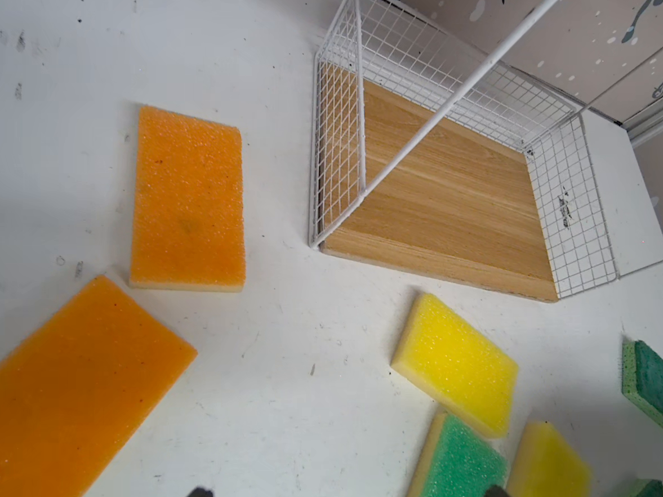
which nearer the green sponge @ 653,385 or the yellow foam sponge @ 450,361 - the yellow foam sponge
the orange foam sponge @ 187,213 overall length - 11.7 cm
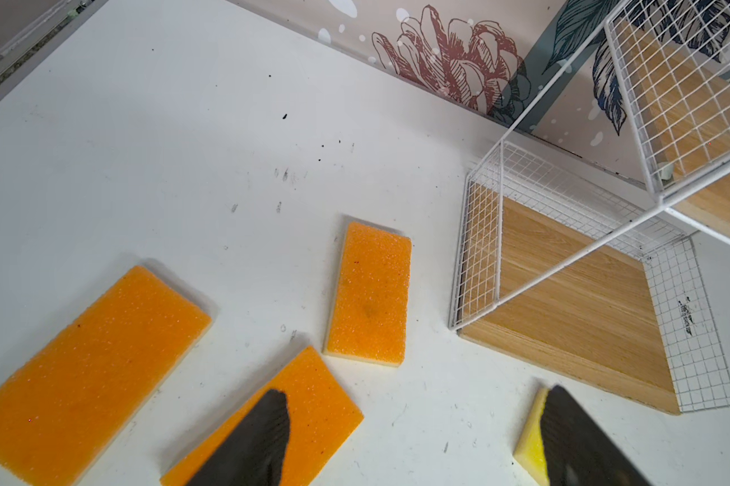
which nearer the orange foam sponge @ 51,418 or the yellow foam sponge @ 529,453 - the orange foam sponge
